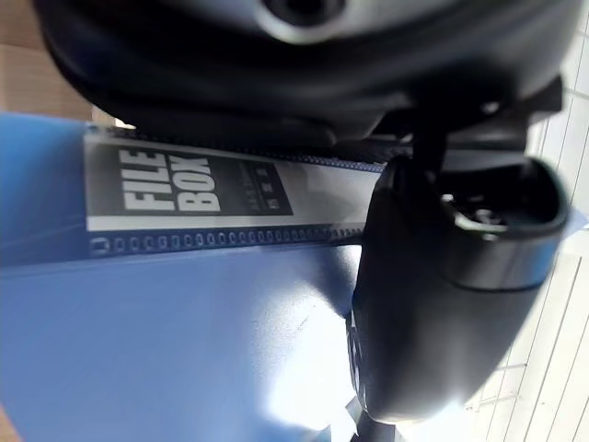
which of the spot at (x=259, y=380) and the dark grey label @ (x=184, y=190) does the camera see from farther away
1. the dark grey label @ (x=184, y=190)
2. the spot at (x=259, y=380)
2. the spot at (x=259, y=380)
What's the z-distance of the blue folder @ (x=139, y=349) from the camera?
1. 6.4 cm
2. 10.9 cm
1. 6.4 cm
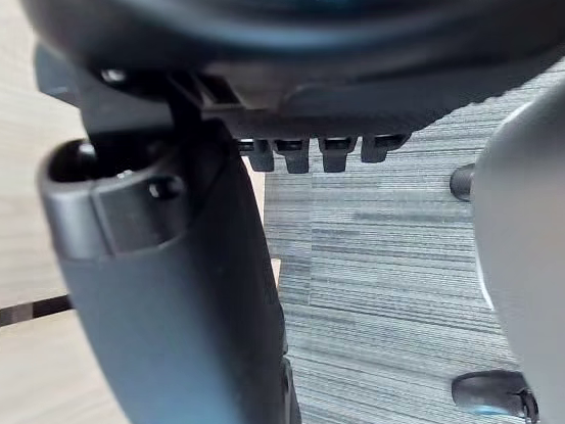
which of the small screw @ (x=160, y=187) and the spot at (x=457, y=246) does the camera see from farther away
1. the small screw @ (x=160, y=187)
2. the spot at (x=457, y=246)
2. the spot at (x=457, y=246)
What's the z-distance of the spot at (x=444, y=396) from the camera?
1. 221.8 cm
2. 27.1 cm
3. 54.6 cm
4. 110.1 cm
3. 54.6 cm
